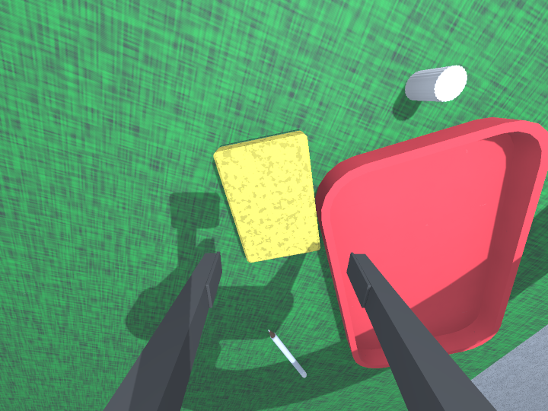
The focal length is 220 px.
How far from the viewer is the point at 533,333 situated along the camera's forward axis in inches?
12.35

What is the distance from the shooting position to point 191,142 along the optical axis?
17.1cm

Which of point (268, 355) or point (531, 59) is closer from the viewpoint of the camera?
point (531, 59)

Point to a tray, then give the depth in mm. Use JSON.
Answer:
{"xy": [436, 227], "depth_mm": 216}

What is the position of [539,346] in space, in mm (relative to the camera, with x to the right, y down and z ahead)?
(1974, 1050, 1617)

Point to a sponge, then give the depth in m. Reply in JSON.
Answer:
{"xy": [271, 194], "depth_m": 0.166}

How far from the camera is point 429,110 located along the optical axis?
168mm

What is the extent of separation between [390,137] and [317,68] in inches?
3.15

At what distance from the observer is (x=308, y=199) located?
17.0 cm

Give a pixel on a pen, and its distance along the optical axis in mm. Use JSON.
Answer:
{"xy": [287, 353], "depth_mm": 296}

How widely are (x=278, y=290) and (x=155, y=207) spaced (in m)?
0.157

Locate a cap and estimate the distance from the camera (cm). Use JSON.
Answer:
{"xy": [436, 84], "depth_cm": 13.2}

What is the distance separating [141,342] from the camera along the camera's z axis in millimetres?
282

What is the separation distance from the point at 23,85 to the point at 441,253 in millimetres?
383

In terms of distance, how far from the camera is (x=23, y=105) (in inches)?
6.08

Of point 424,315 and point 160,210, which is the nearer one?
point 160,210

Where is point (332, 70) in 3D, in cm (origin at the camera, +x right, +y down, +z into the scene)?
(4.1, -9.5, 15.3)

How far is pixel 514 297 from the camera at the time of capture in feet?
0.901

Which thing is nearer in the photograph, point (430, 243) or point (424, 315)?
point (430, 243)

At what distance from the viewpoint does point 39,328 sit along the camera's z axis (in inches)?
10.28

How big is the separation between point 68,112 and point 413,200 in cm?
28.9
